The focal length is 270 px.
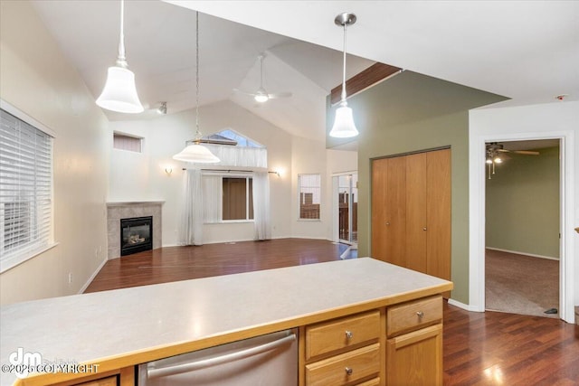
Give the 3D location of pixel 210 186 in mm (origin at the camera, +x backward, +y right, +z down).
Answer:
(-7730, -2273, -182)

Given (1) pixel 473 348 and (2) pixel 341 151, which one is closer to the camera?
(1) pixel 473 348

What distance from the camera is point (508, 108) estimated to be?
3.05m

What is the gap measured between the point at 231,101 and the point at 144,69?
4.18 meters

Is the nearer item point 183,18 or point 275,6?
point 275,6

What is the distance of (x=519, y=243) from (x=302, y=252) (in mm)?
4772

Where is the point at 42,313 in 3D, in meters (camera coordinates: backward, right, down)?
(-1.08, -1.00, 0.48)

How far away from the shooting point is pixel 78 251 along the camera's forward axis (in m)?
3.66

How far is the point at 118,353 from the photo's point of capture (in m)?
0.81

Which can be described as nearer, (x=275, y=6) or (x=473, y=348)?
(x=275, y=6)

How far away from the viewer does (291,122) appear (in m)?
7.54

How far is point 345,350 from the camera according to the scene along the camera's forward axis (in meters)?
1.20

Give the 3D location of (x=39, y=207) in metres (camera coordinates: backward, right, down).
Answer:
(-2.56, -2.38, 0.14)

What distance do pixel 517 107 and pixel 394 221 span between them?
6.68ft

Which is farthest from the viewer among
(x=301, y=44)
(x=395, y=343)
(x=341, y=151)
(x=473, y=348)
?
(x=341, y=151)

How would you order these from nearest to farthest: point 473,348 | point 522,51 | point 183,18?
point 522,51, point 473,348, point 183,18

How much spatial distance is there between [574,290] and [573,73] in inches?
87.7

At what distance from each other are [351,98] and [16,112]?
14.4 ft

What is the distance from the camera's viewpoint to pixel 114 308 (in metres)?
1.14

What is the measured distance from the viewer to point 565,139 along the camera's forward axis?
113 inches

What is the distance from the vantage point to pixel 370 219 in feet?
15.2

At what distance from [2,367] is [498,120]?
4.16 m

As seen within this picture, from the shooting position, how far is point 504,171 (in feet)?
20.5
